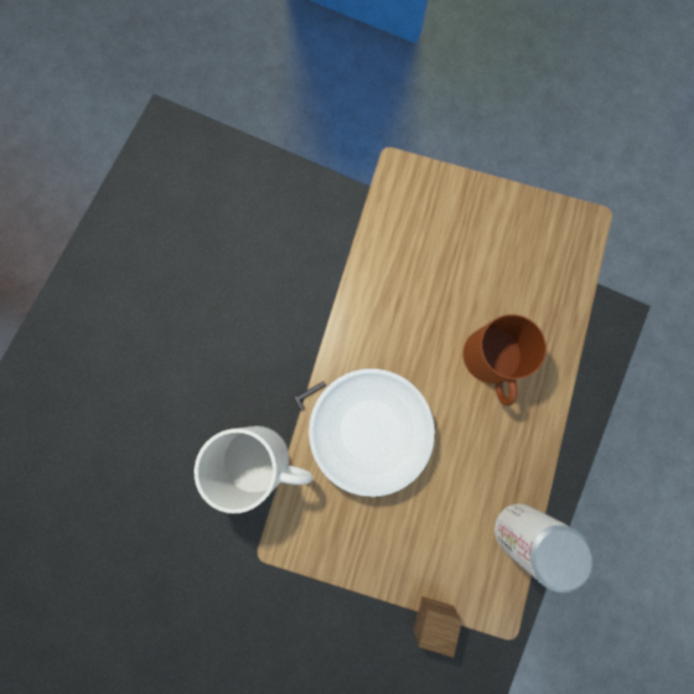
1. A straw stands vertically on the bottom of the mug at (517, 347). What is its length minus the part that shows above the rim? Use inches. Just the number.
3.1
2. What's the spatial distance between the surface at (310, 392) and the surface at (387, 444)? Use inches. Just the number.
4.8
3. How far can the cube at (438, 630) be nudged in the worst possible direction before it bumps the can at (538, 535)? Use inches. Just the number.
3.7
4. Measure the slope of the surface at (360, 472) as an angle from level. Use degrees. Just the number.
42
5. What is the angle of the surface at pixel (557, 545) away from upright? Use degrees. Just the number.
90
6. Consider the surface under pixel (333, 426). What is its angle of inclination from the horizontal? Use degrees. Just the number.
38
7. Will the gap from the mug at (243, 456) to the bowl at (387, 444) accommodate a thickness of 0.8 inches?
no
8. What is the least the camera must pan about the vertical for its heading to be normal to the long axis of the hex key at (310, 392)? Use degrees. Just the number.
30
